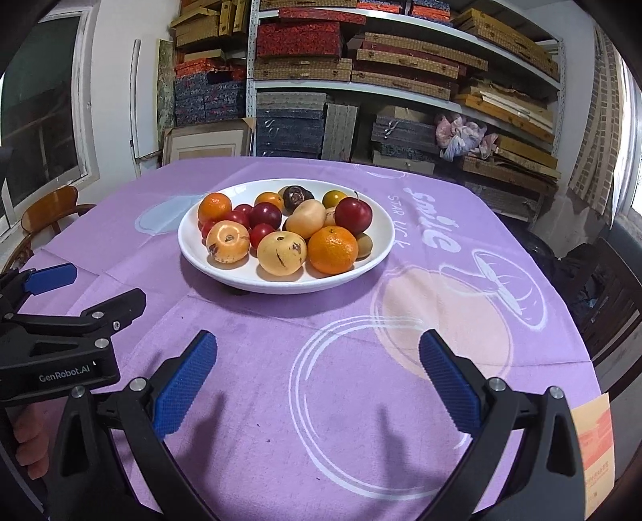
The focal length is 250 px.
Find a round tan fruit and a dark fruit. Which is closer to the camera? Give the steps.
Round tan fruit: pixel (281, 252), depth: about 21.3 cm
Dark fruit: pixel (264, 214), depth: about 27.7 cm
Comparison: 21.3 < 27.7
Answer: round tan fruit
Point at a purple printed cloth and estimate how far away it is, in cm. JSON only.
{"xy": [317, 414], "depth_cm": 14.2}
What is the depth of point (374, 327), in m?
0.205
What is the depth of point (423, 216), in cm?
38.9
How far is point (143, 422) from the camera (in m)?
0.045
